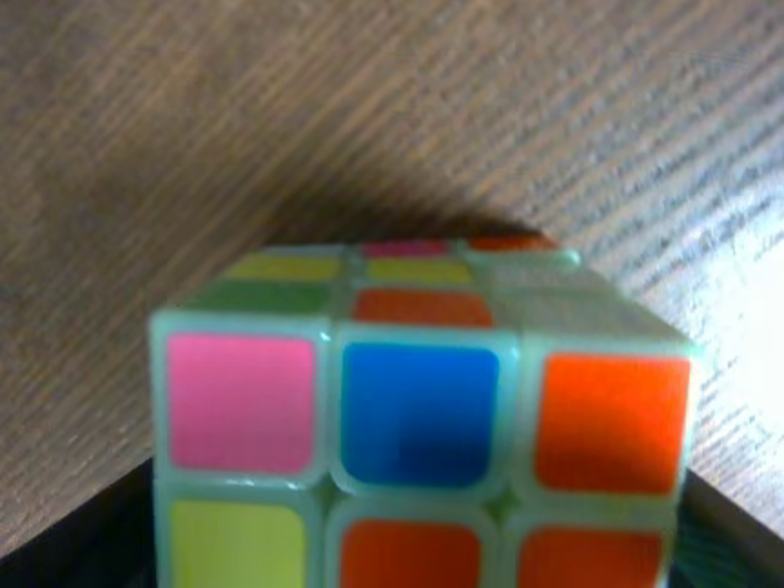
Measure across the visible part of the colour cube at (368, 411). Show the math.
Physical size ≈ 5.5 cm
Edge pixels: (155, 411), (692, 411)
Size in pixels = 692 - 155 = 537 px
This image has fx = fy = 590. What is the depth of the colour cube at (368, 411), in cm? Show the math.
Depth = focal length × physical size / size in pixels = 590 × 5.5 / 537 = 6.0 cm
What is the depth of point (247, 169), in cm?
11.3
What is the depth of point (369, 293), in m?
0.07
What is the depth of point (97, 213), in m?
0.12
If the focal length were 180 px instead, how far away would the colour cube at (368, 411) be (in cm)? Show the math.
Depth = focal length × physical size / size in pixels = 180 × 5.5 / 537 = 1.8 cm
